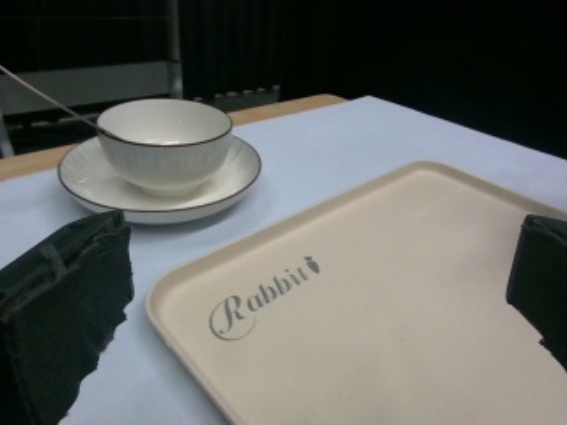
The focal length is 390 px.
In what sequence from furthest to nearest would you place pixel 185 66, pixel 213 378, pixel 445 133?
pixel 185 66 > pixel 445 133 > pixel 213 378

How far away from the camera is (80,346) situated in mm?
68

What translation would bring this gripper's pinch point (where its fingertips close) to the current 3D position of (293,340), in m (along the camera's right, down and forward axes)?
(-0.004, 0.071, 0.123)

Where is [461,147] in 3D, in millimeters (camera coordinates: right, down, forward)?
(254, -92, 547)

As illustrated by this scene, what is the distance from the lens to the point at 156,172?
30.7 centimetres

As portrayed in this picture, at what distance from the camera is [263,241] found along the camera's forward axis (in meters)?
0.312

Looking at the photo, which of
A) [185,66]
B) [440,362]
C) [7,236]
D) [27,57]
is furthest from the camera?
[185,66]

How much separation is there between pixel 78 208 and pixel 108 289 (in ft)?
0.979

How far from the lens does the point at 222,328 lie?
0.238 meters

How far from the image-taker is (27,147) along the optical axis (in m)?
1.728

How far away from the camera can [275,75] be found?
9.344ft

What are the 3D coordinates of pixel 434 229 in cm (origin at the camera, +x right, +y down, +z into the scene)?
(14.1, 1.6, 35.8)

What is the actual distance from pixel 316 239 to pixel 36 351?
27.6cm

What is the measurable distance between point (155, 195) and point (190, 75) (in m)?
2.239

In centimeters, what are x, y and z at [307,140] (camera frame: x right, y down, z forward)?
(3.2, -9.6, 51.8)

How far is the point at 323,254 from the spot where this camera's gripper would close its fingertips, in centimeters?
20.0

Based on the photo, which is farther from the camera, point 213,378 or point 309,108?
point 309,108

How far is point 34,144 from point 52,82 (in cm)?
37.8

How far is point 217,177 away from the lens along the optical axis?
379mm

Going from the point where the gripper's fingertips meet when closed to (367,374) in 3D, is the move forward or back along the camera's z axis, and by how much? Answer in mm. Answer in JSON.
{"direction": "forward", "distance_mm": 107}

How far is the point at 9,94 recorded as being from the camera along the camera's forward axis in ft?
4.774

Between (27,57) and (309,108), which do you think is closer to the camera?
(309,108)

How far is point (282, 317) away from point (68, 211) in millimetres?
214

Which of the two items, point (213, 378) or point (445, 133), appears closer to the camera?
point (213, 378)

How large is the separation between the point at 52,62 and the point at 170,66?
503 mm

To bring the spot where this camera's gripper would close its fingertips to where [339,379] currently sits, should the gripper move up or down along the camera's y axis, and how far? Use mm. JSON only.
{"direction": "down", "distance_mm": 87}

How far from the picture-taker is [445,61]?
120.0 centimetres
